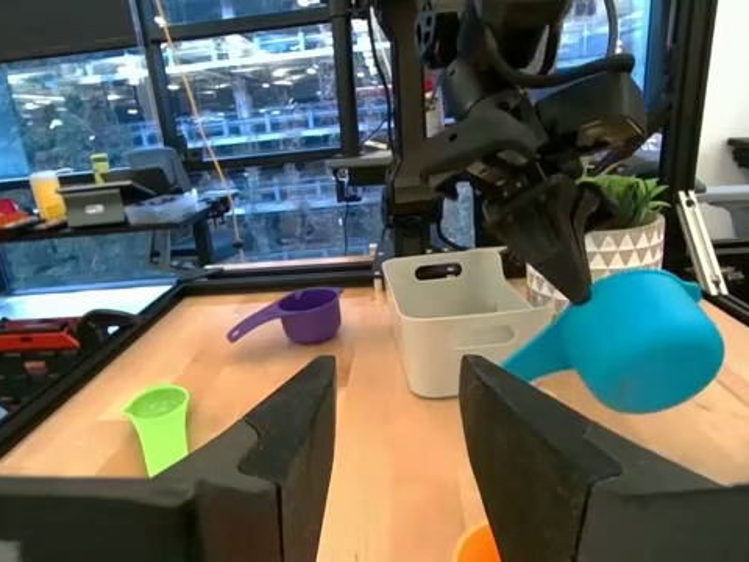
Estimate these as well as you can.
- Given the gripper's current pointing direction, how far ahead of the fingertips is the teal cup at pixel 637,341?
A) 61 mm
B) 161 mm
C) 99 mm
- B
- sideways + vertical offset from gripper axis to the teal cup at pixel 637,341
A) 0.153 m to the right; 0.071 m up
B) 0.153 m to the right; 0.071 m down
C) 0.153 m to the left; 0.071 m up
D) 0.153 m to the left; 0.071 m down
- B
